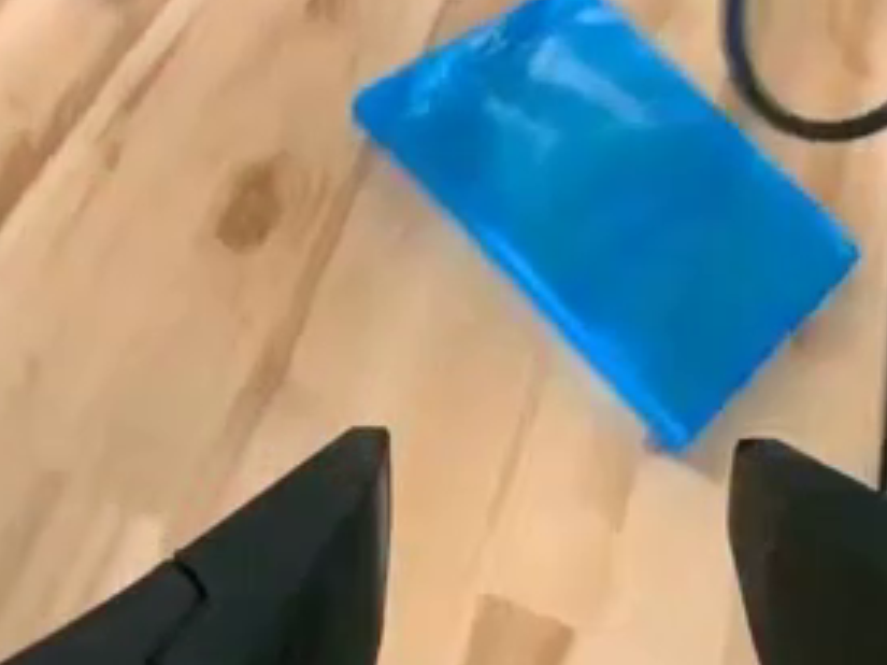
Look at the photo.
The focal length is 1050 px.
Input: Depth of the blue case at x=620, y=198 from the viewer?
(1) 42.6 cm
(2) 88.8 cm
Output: (1)
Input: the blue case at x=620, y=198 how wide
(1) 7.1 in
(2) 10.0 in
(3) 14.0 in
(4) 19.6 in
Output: (1)
